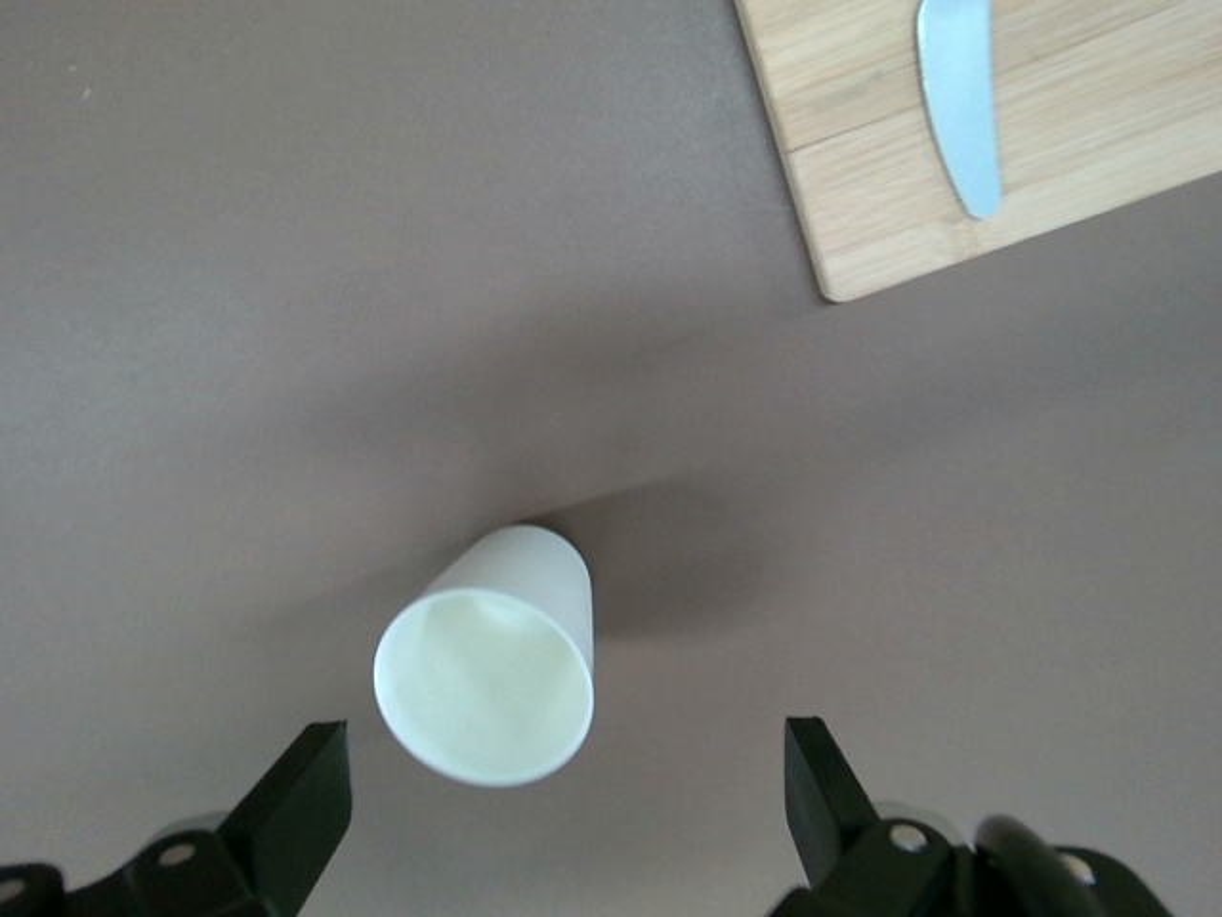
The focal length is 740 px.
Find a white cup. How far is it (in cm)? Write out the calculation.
Pixel: (506, 726)
Edges: (377, 656), (590, 656)
Size in the image = 590 − 377 = 213 px
Physical size ≈ 7.3 cm
Depth = focal length × physical size ÷ size in the image = 740 × 7.3 ÷ 213 = 25.4 cm
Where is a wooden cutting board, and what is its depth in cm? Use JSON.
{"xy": [1110, 85], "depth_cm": 24.1}
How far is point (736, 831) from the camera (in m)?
0.357
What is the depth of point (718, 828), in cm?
35.7
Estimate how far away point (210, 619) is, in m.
0.344
